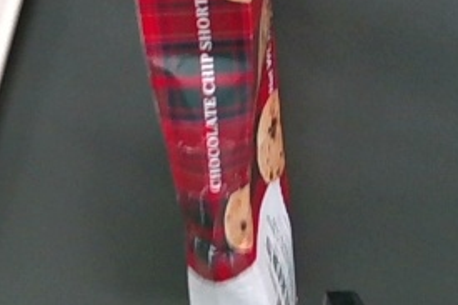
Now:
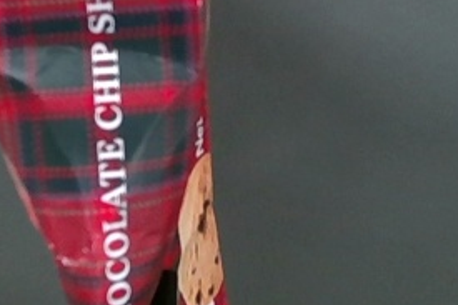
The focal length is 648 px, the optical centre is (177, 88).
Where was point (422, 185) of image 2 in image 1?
[420, 108]
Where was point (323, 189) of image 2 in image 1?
[343, 109]
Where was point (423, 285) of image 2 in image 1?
[418, 184]
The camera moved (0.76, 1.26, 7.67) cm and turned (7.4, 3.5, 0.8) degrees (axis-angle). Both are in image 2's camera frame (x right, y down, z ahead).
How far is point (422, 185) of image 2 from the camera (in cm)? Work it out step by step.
Same point in image 1: (420, 108)
Lens distortion: small
Without the rotation = (420, 108) rotated by (-7.4, -3.5, -0.8) degrees = (379, 188)
Disparity in x = 379 - 422 = -43 px
Pixels from centre = 379 - 177 = 202 px
Depth = (focal length · move right - pixels from centre · move ahead) / disparity = (648 · 0.76 - 202 · 7.67) / (-43) = (492.48 - 1549.34) / (-43) = -1056.86 / (-43) = 24.6 cm
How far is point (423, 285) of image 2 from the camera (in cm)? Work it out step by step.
Same point in image 1: (418, 184)
Lens distortion: small
Without the rotation = (418, 184) rotated by (-7.4, -3.5, -0.8) degrees = (382, 266)
Disparity in x = 382 - 423 = -41 px
Pixels from centre = 382 - 177 = 205 px
Depth = (focal length · move right - pixels from centre · move ahead) / disparity = (648 · 0.76 - 205 · 7.67) / (-41) = (492.48 - 1572.35) / (-41) = -1079.87 / (-41) = 26.3 cm
